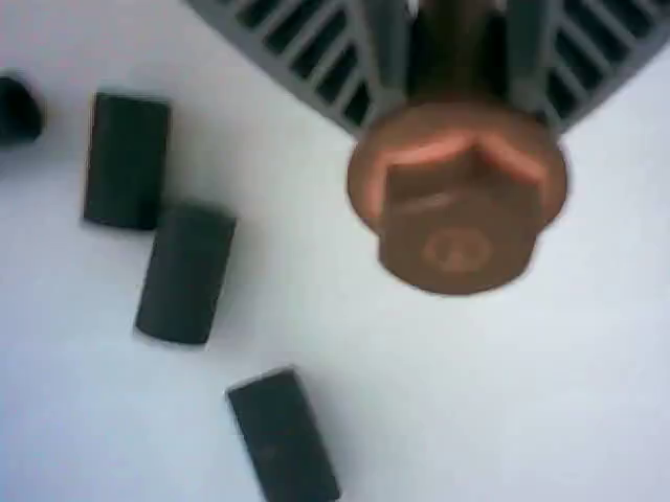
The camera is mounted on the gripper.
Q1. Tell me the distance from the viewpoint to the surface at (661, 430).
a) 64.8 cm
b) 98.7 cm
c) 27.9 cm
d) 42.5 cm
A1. c)

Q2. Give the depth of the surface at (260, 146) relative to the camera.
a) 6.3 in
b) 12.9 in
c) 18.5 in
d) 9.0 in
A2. d)

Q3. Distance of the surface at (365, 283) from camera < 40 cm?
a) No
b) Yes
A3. b)

